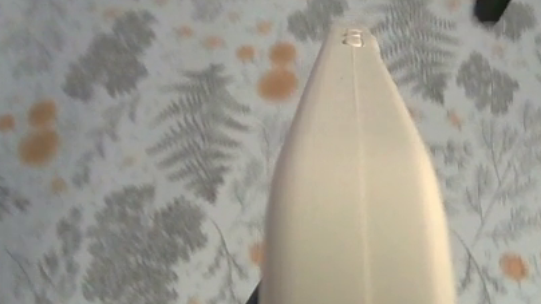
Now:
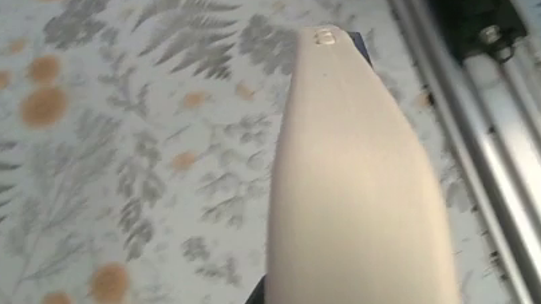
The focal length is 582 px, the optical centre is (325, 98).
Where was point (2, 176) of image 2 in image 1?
[234, 133]
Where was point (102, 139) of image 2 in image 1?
hidden
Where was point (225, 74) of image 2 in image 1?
[439, 99]
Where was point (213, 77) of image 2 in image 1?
[428, 98]
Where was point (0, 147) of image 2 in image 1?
[236, 109]
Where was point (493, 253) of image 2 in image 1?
out of view
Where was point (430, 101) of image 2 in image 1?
out of view
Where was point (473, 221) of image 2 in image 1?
out of view
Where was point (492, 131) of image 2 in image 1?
out of view
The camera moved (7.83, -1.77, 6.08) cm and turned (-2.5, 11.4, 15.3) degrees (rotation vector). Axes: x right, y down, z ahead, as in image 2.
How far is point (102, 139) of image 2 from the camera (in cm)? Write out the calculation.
In image 1: hidden, so can't triangulate
Estimated depth ≈ 47.8 cm
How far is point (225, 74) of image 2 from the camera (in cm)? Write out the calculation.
In image 1: (439, 99)
Lens distortion: small
With the camera's turn undone = (439, 99) rotated by (2.5, -11.4, -15.3) degrees = (316, 60)
Disparity in x = 316 − 225 = 91 px
Pixels from centre = 316 − 325 = -9 px
Depth = (focal length × move right − pixels from centre × move ahead) / disparity = (582 × 7.83 − (-9) × 6.08) / 91 = (4557.06 − (-54.72)) / 91 = 4611.78 / 91 = 50.7 cm
